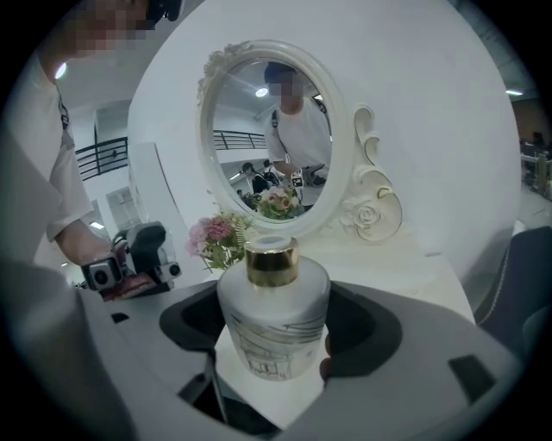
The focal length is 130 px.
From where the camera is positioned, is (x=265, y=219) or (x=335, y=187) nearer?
(x=335, y=187)

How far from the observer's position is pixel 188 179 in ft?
2.157

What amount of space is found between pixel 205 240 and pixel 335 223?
0.323 metres

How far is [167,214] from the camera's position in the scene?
2.883ft

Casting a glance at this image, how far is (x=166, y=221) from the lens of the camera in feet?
2.826

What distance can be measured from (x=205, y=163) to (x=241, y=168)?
0.146m

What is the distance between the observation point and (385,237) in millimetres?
252

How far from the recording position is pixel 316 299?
0.203ft

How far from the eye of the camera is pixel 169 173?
2.621 ft

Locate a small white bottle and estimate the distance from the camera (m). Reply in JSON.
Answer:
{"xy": [274, 321], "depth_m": 0.054}

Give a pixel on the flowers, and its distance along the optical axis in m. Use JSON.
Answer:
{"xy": [220, 240], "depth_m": 0.293}

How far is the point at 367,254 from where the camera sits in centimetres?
26.6

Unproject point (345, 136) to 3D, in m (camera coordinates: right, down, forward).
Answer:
(0.137, -0.163, 0.214)

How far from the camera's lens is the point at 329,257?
32.3cm

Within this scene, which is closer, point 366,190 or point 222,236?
point 366,190

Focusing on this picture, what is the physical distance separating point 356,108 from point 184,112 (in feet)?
2.435

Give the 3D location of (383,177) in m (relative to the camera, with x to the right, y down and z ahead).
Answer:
(0.218, -0.083, 0.213)

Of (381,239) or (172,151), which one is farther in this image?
(172,151)

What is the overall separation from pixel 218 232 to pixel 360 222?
1.078 ft
